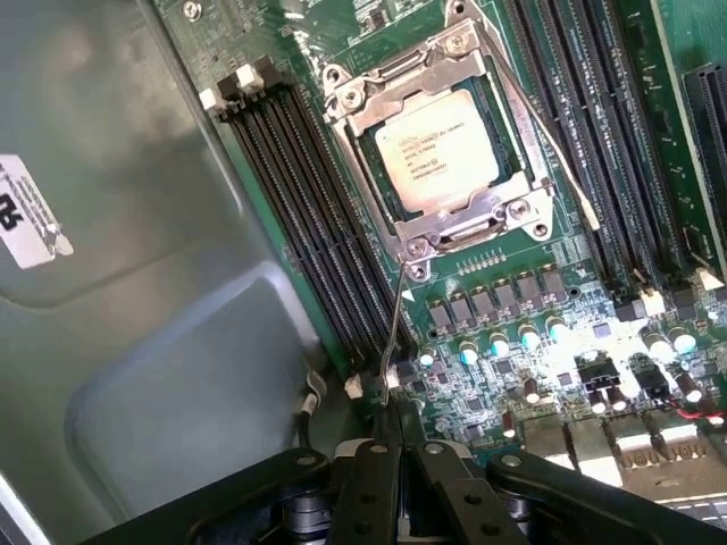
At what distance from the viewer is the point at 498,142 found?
7.06 inches

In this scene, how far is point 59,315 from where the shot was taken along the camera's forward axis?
0.117 meters

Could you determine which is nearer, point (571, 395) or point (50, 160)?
point (50, 160)

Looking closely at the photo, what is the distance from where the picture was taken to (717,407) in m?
0.193

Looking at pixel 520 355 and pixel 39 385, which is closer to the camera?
pixel 39 385

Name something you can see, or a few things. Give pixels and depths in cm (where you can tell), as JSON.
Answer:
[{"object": "cpu", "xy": [432, 153], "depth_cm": 18.3}, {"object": "thin wire lever", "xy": [398, 302]}, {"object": "grey case wall", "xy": [114, 294], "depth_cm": 13.5}]

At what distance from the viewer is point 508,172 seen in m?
0.182

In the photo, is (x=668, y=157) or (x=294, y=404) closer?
(x=668, y=157)

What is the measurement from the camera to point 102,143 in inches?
5.93

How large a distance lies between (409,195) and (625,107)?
8.7 centimetres

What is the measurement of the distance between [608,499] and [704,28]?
0.165 meters

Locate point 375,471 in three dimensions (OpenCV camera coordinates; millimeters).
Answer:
(3, 41, 95)

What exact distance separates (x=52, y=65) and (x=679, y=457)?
28.1 centimetres

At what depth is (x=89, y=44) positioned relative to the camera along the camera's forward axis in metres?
0.159

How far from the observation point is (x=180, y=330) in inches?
6.03

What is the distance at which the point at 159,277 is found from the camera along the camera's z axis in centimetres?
15.4

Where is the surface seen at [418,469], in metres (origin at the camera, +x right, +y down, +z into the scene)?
(0.013, 0.044, 0.101)

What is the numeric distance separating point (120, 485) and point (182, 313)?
0.203ft
